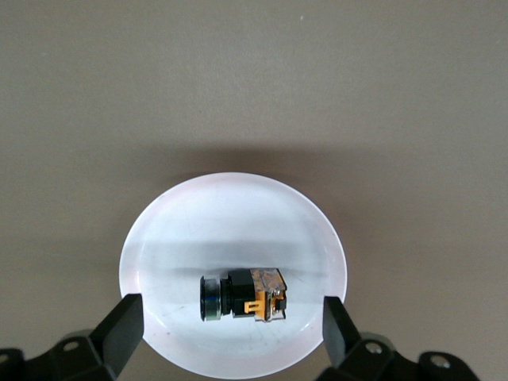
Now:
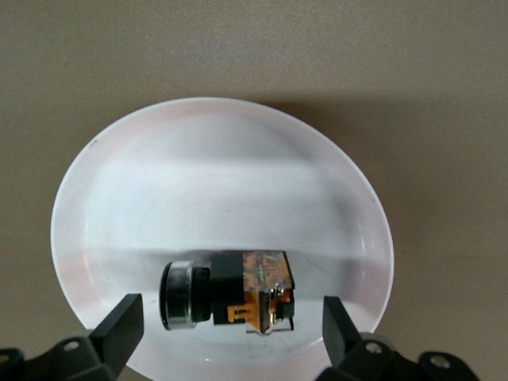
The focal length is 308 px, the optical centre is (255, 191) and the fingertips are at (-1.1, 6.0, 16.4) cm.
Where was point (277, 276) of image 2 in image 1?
[275, 283]
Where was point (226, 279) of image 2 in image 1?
[243, 285]
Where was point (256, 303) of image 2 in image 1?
[263, 300]
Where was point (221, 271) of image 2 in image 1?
[239, 281]
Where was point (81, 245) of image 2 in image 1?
[135, 266]
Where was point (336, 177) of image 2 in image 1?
[310, 220]
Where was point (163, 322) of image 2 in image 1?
[202, 315]
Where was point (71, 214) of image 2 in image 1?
[133, 244]
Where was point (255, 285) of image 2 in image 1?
[262, 288]
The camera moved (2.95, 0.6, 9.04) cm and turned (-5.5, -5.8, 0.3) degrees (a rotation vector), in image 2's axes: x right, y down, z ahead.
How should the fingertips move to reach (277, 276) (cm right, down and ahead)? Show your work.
Match in image 1: (275, 283)
Lens distortion: small
Corrected for the turn = (275, 283) rotated by (5.5, 5.8, -0.3) degrees = (306, 252)
Disparity in x = 306 − 277 = 29 px
Pixels from centre = 306 − 255 = 51 px
Depth = (focal length × move right − pixels from centre × move ahead) ÷ disparity = (308 × 2.95 − 51 × 9.04) ÷ 29 = (908.6 − 461.04) ÷ 29 = 447.56 ÷ 29 = 15.4 cm
Right of the camera = (x − centre x) × depth ÷ focal length = (277 − 255) × 15.4 ÷ 308 = 1.1 cm
Down from the camera = (y − centre y) × depth ÷ focal length = (276 − 191) × 15.4 ÷ 308 = 4.2 cm
From the fingertips = (right, down, depth) − fingertips = (1.1, 4.2, 15.4) − (-1.1, 6.0, 16.4) = (2.2, -1.8, -1.0) cm
If I closed now, would that point be between the fingertips? maybe
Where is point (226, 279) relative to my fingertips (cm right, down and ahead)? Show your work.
Match in image 1: (243, 285)
Lens distortion: small
Corrected for the turn = (243, 285) rotated by (5.5, 5.8, -0.3) degrees = (275, 254)
Disparity in x = 275 − 226 = 49 px
Pixels from centre = 275 − 255 = 20 px
Depth = (focal length × move right − pixels from centre × move ahead) ÷ disparity = (308 × 2.95 − 20 × 9.04) ÷ 49 = (908.6 − 180.8) ÷ 49 = 727.8 ÷ 49 = 14.9 cm
Right of the camera = (x − centre x) × depth ÷ focal length = (226 − 255) × 14.9 ÷ 308 = -1.4 cm
Down from the camera = (y − centre y) × depth ÷ focal length = (279 − 191) × 14.9 ÷ 308 = 4.3 cm
From the fingertips = (right, down, depth) − fingertips = (-1.4, 4.3, 14.9) − (-1.1, 6.0, 16.4) = (-0.3, -1.7, -1.5) cm
If I closed now, would that point be between the fingertips? no
